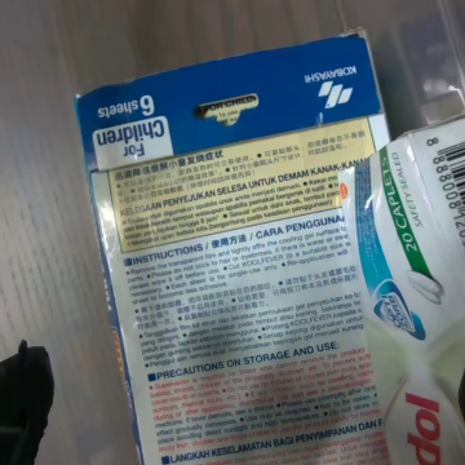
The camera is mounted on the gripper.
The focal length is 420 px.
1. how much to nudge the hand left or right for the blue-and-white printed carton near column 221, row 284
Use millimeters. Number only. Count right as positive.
-11
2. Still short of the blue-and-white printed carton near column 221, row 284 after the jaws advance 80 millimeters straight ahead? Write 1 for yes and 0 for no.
0
